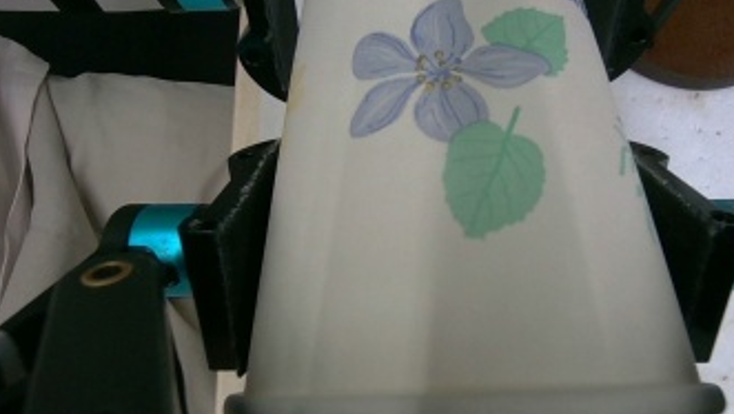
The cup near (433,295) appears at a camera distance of 6 centimetres.
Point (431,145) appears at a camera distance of 7 centimetres.
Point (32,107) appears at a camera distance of 39 centimetres.
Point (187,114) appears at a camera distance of 40 centimetres.
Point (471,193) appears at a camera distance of 6 centimetres.
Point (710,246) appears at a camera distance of 7 centimetres.
